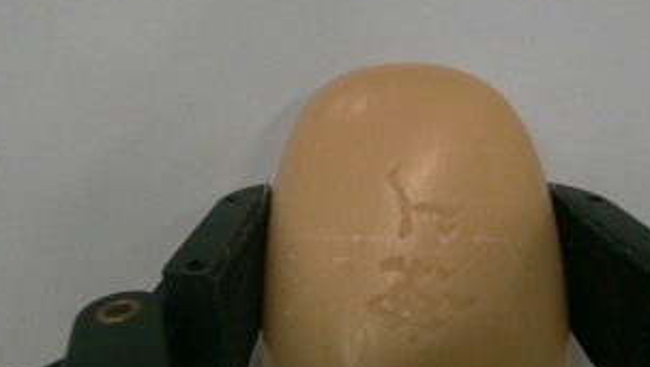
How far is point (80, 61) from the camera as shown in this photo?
133mm

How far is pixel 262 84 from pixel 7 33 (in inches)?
3.00

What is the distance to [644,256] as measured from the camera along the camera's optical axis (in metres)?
0.066

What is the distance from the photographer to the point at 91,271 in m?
0.111

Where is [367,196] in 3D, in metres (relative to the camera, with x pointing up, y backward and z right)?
(-0.002, -0.081, 0.008)

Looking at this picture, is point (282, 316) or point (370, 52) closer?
point (282, 316)

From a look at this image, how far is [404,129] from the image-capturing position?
0.085 m

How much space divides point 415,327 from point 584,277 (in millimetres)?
33

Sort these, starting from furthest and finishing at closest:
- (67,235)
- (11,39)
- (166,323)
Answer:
(11,39), (67,235), (166,323)

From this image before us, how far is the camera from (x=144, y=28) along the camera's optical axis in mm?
136

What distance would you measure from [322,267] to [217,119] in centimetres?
6.1

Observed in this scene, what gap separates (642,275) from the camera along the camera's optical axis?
2.54 inches

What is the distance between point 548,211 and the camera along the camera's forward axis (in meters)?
0.085

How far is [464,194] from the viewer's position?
3.12 inches

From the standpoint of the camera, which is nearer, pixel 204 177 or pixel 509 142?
pixel 509 142

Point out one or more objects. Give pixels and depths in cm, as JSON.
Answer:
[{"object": "rounded peach-coloured soap bar", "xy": [415, 277], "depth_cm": 7.4}]

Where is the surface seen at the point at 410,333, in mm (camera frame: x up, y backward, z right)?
(-23, -71, 13)

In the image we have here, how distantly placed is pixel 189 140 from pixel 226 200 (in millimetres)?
36
